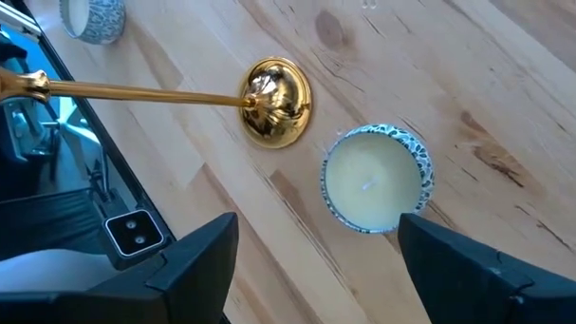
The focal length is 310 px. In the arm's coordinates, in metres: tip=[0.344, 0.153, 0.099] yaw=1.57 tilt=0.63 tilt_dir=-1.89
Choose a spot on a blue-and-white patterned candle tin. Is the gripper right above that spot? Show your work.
Blue-and-white patterned candle tin: at (377, 170)
Where the gripper would land: (392, 185)
Error right in the picture ~ -0.009 m
Error up in the picture ~ 0.008 m
Picture right, in the arm's axes = (cos(yaw), sin(yaw)) = (cos(1.57), sin(1.57)) = (0.001, 1.000)
Picture up, in the arm's axes = (-sin(yaw), cos(yaw)) = (-1.000, 0.001)
Move = error right * picture right + error up * picture up = -0.009 * (0.001, 1.000) + 0.008 * (-1.000, 0.001) = (-0.008, -0.009) m
Goal = tip + move = (0.344, 0.153) + (-0.008, -0.009) = (0.336, 0.144) m
Distance to move = sqrt((-0.008)**2 + (-0.009)**2) = 0.012 m
Lined up (within 0.02 m)? 0.012 < 0.02, so yes
